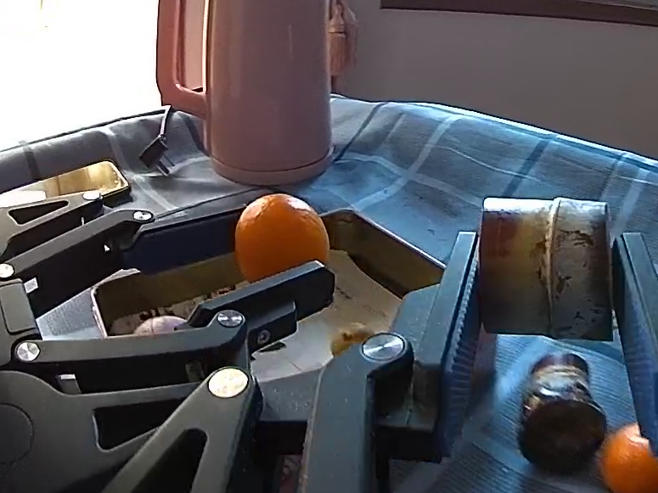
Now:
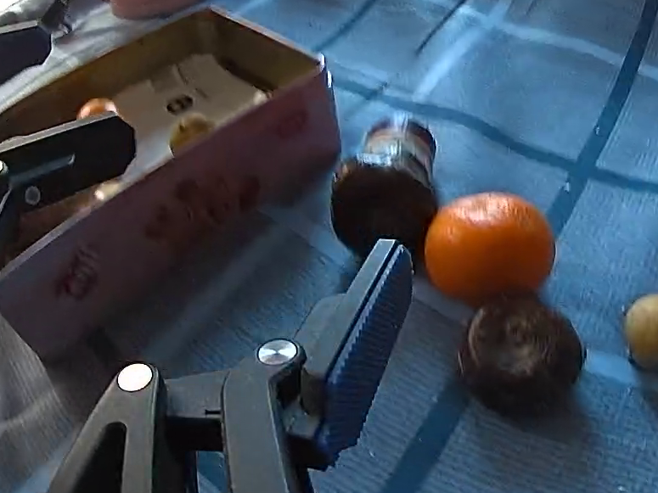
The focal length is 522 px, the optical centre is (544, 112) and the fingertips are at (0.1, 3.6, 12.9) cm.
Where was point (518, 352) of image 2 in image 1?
out of view
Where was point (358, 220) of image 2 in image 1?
[545, 440]
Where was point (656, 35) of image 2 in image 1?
out of view
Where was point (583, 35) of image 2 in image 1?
out of view
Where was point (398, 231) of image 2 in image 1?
[579, 450]
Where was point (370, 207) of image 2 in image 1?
[558, 431]
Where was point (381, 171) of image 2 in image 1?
[566, 402]
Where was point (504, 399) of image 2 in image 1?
out of view
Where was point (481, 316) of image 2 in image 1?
out of view
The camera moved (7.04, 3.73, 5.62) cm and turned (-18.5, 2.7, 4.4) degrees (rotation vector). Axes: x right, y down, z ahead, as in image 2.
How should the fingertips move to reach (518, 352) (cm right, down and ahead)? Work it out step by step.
Match in image 1: out of view, so can't triangulate
Depth ≈ 15.1 cm
Right of the camera ≈ -0.8 cm
Down from the camera ≈ 7.5 cm
Offset = (right, down, depth) − fingertips = (-0.8, 7.5, 15.1) − (0.1, 3.6, 12.9) = (-0.9, 3.9, 2.2) cm
Between the fingers? no
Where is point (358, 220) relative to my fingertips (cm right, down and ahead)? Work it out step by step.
Match in image 1: (545, 440)
Lens distortion: too large to triangulate
Depth ≈ 19.0 cm
Right of the camera ≈ -7.2 cm
Down from the camera ≈ 4.2 cm
Offset = (right, down, depth) − fingertips = (-7.2, 4.2, 19.0) − (0.1, 3.6, 12.9) = (-7.3, 0.6, 6.1) cm
Between the fingers? no
